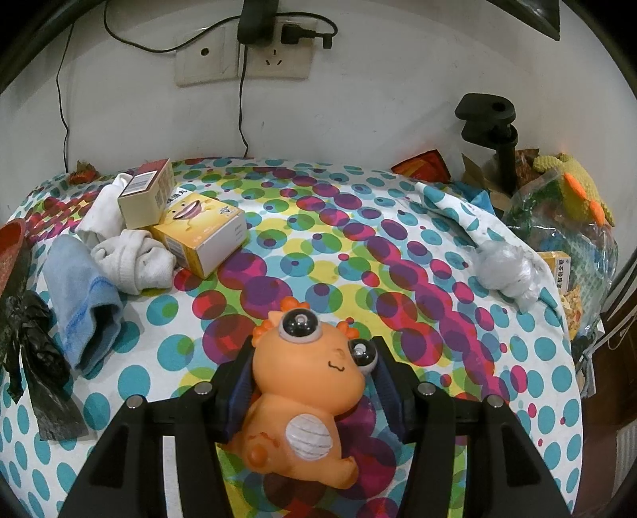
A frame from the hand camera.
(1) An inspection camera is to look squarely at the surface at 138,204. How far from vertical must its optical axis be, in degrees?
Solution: Approx. 87 degrees.
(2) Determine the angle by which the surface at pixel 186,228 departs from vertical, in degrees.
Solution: Approx. 88 degrees.
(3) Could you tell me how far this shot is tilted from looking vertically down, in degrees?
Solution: Approx. 46 degrees.
